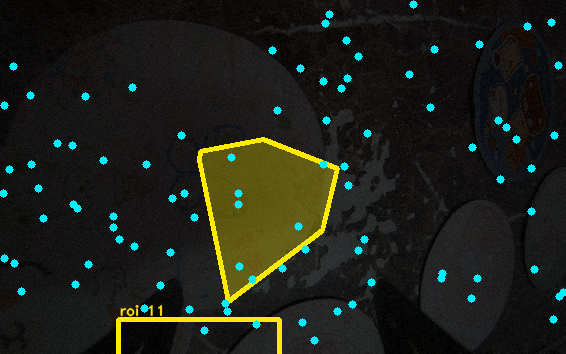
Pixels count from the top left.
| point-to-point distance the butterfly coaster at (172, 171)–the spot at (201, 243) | 4.7 cm. |
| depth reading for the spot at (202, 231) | 13.0 cm. |
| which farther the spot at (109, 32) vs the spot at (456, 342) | The spot at (109, 32). |
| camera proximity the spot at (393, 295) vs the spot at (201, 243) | The spot at (393, 295). |
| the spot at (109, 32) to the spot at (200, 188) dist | 9.4 cm. |
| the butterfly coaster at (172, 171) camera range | 12.2 cm. |
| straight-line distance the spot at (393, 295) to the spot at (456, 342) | 2.2 cm. |
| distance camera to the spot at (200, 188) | 12.8 cm. |
